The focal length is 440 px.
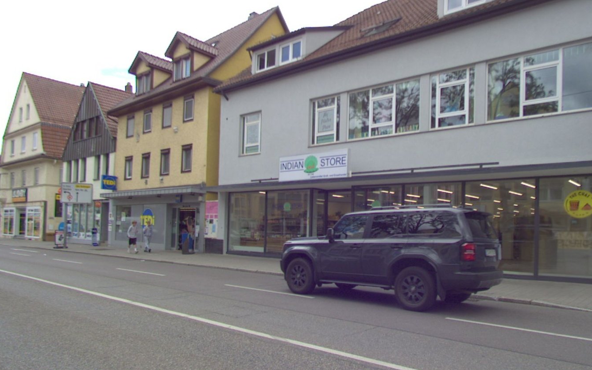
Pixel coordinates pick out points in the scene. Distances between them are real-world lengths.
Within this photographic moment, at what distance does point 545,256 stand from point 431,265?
1.82 m

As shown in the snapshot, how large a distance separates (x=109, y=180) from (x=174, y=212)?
267 inches

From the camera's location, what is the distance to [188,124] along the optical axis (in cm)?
2482

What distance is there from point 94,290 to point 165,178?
16.5 m

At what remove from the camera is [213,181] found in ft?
77.2

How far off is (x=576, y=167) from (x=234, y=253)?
15.1 metres

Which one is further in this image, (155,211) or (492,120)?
(155,211)

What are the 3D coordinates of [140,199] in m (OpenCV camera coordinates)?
(-9.45, 0.92, 27.67)

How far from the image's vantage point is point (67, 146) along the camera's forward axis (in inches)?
1429

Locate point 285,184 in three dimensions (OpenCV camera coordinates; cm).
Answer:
(-39, 1, 1745)

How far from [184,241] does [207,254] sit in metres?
1.33

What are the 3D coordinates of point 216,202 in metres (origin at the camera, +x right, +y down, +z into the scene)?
(-4.16, 0.91, 23.50)

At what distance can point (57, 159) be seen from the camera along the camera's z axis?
130 ft

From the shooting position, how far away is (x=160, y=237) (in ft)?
85.2

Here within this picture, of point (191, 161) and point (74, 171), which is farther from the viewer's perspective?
point (74, 171)

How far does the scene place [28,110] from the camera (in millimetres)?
43872

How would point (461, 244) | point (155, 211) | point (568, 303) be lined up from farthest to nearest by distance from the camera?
1. point (155, 211)
2. point (568, 303)
3. point (461, 244)

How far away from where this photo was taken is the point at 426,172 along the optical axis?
14504mm

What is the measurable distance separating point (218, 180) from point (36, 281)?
42.3 feet

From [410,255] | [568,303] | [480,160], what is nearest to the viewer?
[410,255]

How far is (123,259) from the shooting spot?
21.4m

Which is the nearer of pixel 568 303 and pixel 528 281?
pixel 528 281

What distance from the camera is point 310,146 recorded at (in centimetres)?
1839
